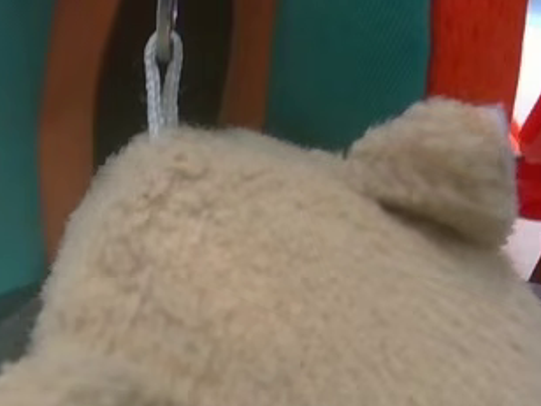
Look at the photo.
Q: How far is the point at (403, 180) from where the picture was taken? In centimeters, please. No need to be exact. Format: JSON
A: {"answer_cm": 7}
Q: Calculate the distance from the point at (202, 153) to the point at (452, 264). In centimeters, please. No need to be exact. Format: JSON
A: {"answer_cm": 3}
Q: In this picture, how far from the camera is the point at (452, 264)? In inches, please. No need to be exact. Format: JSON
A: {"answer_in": 3}
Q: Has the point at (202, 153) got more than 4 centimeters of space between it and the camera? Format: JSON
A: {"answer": true}
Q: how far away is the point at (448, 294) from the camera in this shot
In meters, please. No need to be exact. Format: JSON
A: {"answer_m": 0.07}
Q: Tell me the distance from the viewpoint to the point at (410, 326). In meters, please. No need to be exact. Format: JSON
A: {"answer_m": 0.06}
